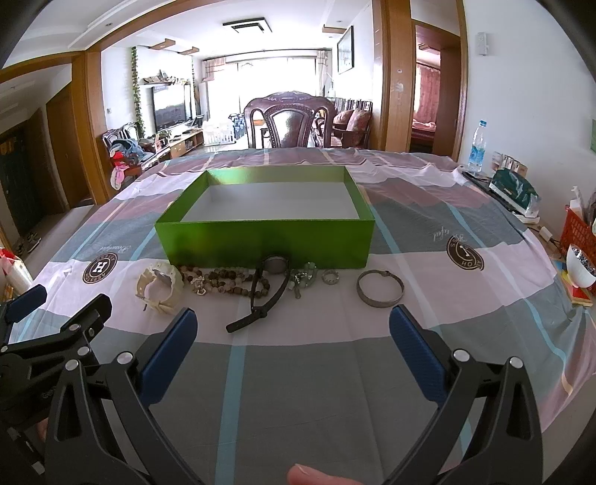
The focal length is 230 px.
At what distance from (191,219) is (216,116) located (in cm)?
569.6

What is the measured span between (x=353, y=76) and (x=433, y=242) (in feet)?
12.454

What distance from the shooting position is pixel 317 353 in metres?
0.198

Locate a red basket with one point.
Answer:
(581,231)

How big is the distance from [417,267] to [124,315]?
39.8 cm

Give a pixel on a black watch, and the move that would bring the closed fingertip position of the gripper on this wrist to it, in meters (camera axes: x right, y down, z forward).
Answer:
[273, 300], offset (-0.023, 0.025, 0.110)

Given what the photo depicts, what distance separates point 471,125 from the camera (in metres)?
0.792

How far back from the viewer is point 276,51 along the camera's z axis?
4128mm

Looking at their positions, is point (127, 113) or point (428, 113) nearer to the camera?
point (127, 113)

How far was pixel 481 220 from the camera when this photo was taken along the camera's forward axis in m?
0.381

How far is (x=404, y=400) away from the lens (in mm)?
149

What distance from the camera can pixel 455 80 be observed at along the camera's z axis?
1.869 meters

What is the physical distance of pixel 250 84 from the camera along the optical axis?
4.579 m

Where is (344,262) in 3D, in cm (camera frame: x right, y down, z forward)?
(6.2, 2.4, 28.3)

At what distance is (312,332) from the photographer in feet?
0.715

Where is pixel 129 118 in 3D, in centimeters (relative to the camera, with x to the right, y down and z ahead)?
(-266.5, -200.1, 256.9)

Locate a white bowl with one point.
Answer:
(579,267)

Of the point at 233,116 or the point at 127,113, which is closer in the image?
the point at 127,113

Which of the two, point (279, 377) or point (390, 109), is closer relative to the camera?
point (279, 377)

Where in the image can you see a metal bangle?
[379,289]

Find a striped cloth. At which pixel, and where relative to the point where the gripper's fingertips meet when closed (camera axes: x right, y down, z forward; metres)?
(298, 373), offset (0.002, 0.080, 0.053)

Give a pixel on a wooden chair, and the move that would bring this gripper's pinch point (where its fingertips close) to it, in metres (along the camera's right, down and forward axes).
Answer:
(291, 124), offset (-0.017, -0.611, 0.888)

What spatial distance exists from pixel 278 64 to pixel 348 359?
6069mm
